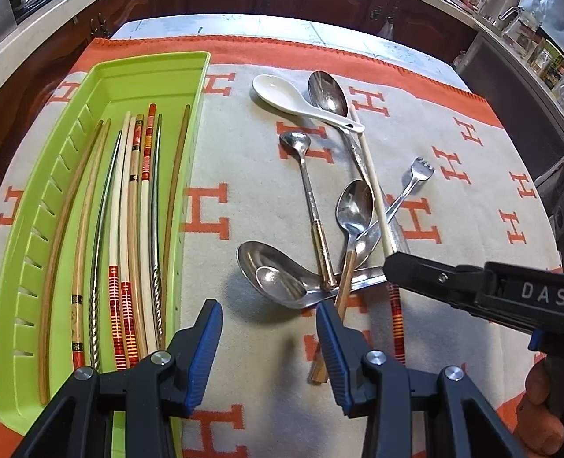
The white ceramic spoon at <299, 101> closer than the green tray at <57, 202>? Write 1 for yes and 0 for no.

0

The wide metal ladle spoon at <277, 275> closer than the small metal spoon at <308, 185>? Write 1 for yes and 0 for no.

1

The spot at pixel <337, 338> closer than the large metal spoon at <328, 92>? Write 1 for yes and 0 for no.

1

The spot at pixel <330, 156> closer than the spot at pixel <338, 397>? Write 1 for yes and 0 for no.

0

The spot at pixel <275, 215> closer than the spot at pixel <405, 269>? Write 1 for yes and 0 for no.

0

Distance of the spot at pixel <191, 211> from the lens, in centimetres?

17.4

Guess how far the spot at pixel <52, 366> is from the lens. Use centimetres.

11.0

